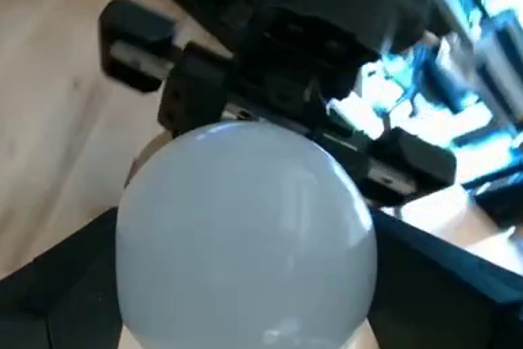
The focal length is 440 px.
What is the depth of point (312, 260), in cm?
8.3
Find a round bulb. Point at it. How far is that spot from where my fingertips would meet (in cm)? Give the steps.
Where the fingertips would meet: pixel (245, 221), depth ≈ 10.9 cm
Round bulb: pixel (246, 254), depth ≈ 8.4 cm
Ahead = object depth - fingertip depth = 8.4 - 10.9 = -2.5 cm
Right of the fingertips ≈ -0.2 cm
Down from the fingertips ≈ 0.2 cm
Distance = √(ahead² + right² + down²) = √((-2.5)² + (-0.2)² + 0.2²) = 2.5 cm
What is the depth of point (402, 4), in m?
0.167
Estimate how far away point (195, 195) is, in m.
0.086
